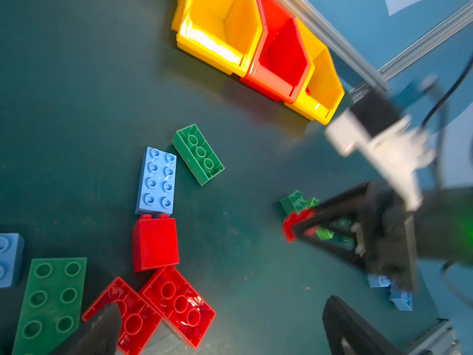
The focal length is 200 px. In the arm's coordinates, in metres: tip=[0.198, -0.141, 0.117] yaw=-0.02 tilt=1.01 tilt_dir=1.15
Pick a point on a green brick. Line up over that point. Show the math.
Green brick: pixel (48, 321)
Spot straight below the gripper: (157, 301)
Offset right in the picture ≈ -0.069 m
Offset up in the picture ≈ -0.009 m
Picture right, in the arm's axes = (cos(yaw), sin(yaw)) = (cos(-0.02), sin(-0.02)) = (1.000, -0.020)
Picture up, in the arm's axes = (-sin(yaw), cos(yaw)) = (0.020, 1.000)
Move = offset right × picture right + offset up × picture up = -0.069 × (1.000, -0.020) + (-0.009) × (0.020, 1.000) = (-0.069, -0.008) m
Target = tip + move = (0.198, -0.141) + (-0.069, -0.008) = (0.129, -0.149) m
Distance to move = √((-0.069)² + (-0.008)²) = 0.069 m
Already lined up (within 0.02 m)? 0.069 ≥ 0.02, so no
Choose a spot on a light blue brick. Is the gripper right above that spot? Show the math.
Light blue brick: pixel (156, 192)
Spot straight below the gripper: (157, 301)
Offset right in the picture ≈ -0.013 m
Offset up in the picture ≈ 0.087 m
Picture right, in the arm's axes = (cos(yaw), sin(yaw)) = (cos(-0.02), sin(-0.02)) = (1.000, -0.020)
Picture up, in the arm's axes = (-sin(yaw), cos(yaw)) = (0.020, 1.000)
Move = offset right × picture right + offset up × picture up = -0.013 × (1.000, -0.020) + 0.087 × (0.020, 1.000) = (-0.011, 0.087) m
Target = tip + move = (0.198, -0.141) + (-0.011, 0.087) = (0.187, -0.054) m
Distance to move = √((-0.011)² + 0.087²) = 0.088 m
Lined up (within 0.02 m)? 0.088 ≥ 0.02, so no
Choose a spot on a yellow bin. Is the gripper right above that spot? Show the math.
Yellow bin: pixel (218, 26)
Spot straight below the gripper: (157, 301)
Offset right in the picture ≈ 0.062 m
Offset up in the picture ≈ 0.421 m
Picture right, in the arm's axes = (cos(yaw), sin(yaw)) = (cos(-0.02), sin(-0.02)) = (1.000, -0.020)
Picture up, in the arm's axes = (-sin(yaw), cos(yaw)) = (0.020, 1.000)
Move = offset right × picture right + offset up × picture up = 0.062 × (1.000, -0.020) + 0.421 × (0.020, 1.000) = (0.070, 0.420) m
Target = tip + move = (0.198, -0.141) + (0.070, 0.420) = (0.268, 0.279) m
Distance to move = √(0.070² + 0.420²) = 0.426 m
Lined up (within 0.02 m)? 0.426 ≥ 0.02, so no
